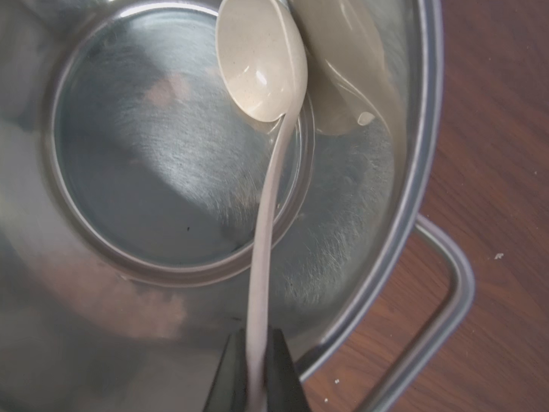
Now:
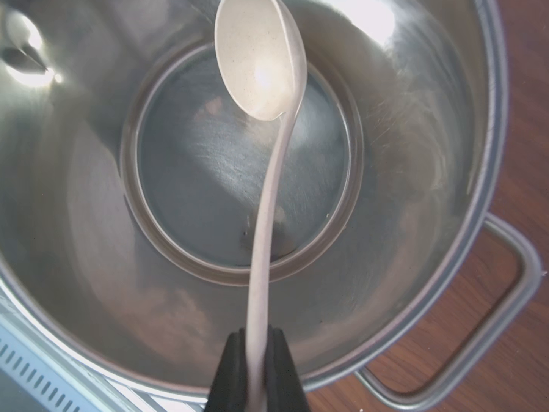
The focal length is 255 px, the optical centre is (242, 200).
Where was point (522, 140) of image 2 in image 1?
[485, 121]
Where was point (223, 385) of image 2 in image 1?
on the gripper
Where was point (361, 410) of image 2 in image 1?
[326, 400]
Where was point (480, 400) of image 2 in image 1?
[438, 379]
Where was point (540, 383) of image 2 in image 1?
[493, 359]
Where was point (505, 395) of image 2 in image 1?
[461, 373]
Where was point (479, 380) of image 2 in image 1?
[438, 361]
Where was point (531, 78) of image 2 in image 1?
[497, 53]
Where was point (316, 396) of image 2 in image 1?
hidden
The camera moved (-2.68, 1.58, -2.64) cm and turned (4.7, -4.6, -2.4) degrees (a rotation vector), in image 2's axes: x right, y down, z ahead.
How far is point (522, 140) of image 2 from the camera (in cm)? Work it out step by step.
In image 1: (485, 121)
Lens distortion: small
Without the rotation = (485, 121) rotated by (-4.7, 4.6, 2.4) degrees = (524, 149)
Parallax in y = 149 - 140 = 9 px, too small to triangulate
Depth ≈ 27.0 cm
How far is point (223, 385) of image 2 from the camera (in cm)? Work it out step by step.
In image 1: it moves with the camera, so can't triangulate
Depth ≈ 6.7 cm
